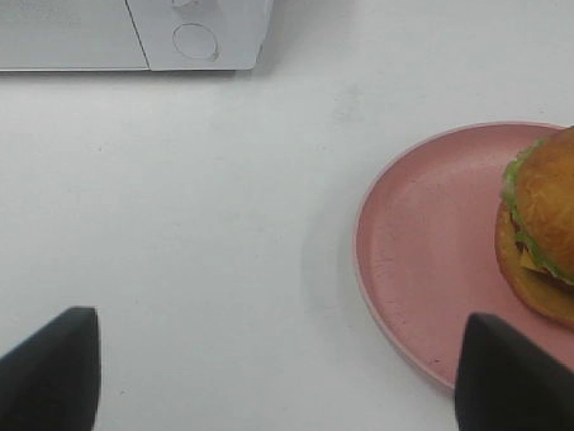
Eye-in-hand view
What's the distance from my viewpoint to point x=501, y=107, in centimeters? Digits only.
48.4
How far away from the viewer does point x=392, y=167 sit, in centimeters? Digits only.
43.0
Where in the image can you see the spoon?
not in the image
